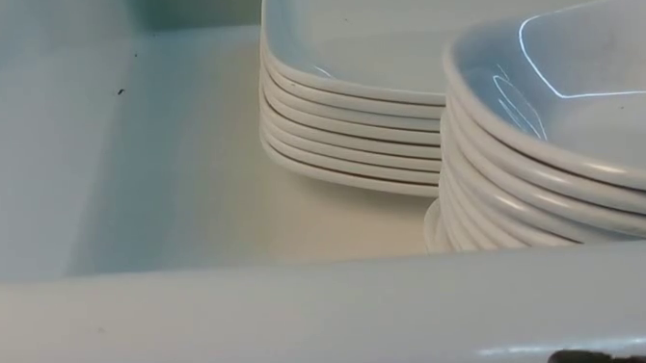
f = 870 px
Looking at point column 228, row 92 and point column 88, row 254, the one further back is point column 228, row 92.
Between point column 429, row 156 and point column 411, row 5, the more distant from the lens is point column 411, row 5.
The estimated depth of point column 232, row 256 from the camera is 39.5 centimetres.
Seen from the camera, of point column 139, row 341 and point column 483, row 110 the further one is point column 483, row 110.
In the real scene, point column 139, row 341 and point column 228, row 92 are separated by 39.1 centimetres, point to point.
